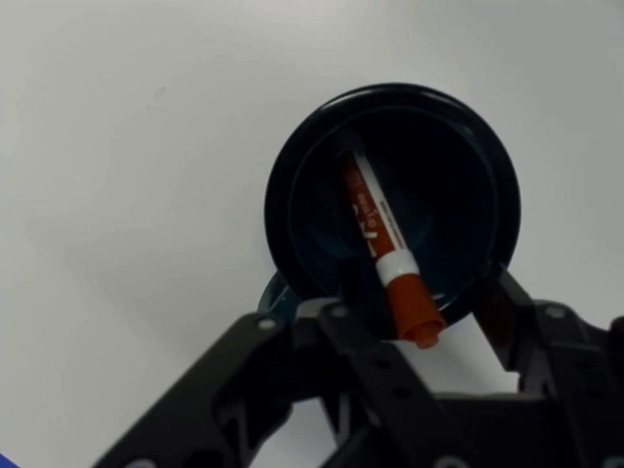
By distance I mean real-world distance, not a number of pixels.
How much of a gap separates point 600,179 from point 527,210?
47mm

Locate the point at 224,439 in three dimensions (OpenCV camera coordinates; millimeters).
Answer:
(-16, 37, 86)

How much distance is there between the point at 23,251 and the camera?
0.921ft

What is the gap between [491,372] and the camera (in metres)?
0.301

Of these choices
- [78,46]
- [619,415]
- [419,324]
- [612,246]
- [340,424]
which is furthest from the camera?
[612,246]

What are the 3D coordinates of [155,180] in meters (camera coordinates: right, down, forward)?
(-0.089, -0.030, 0.274)

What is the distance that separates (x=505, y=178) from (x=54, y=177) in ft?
0.777

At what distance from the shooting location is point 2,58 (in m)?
0.261

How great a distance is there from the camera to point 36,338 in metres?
0.291

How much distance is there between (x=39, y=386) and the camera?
0.297 meters

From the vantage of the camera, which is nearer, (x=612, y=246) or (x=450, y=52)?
(x=450, y=52)

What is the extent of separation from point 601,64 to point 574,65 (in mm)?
16

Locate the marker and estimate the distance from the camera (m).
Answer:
(376, 227), 0.206 m

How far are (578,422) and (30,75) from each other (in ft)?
0.961

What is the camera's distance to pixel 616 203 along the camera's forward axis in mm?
281

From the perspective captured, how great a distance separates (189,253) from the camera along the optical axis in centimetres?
28.3

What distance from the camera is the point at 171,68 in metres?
0.263
